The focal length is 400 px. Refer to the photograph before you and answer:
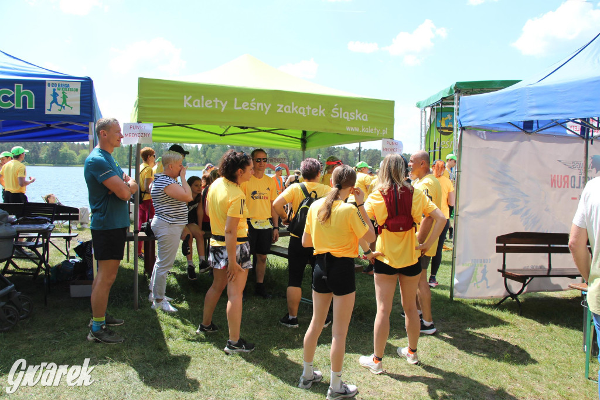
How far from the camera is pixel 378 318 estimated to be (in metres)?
2.97

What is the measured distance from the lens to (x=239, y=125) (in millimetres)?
4469

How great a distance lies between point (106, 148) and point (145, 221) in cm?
329

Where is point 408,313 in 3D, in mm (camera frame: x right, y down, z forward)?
(820, 860, 3062)

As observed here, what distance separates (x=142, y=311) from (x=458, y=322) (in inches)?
130

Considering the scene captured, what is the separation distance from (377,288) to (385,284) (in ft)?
0.24

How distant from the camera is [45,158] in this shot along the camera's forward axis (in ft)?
80.9

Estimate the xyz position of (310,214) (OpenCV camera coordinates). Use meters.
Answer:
(0.07, 0.10, 2.71)

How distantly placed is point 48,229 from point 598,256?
4.61 meters

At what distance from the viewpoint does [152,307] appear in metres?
4.27

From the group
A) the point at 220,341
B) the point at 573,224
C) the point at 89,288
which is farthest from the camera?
the point at 89,288

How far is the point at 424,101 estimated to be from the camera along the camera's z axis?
11.8m

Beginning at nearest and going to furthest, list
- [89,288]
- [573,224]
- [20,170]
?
[573,224], [89,288], [20,170]

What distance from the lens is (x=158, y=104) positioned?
13.6 feet

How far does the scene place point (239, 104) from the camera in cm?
445

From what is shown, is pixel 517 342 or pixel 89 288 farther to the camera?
pixel 89 288

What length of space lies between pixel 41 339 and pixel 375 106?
4.24 m

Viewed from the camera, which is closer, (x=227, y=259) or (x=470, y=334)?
(x=227, y=259)

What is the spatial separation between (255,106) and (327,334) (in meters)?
2.54

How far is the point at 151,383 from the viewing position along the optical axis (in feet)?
9.25

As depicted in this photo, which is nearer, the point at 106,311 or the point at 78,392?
the point at 78,392

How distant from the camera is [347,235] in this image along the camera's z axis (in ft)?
8.42

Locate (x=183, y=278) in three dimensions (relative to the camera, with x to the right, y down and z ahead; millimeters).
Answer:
(-1593, 1071, 5531)
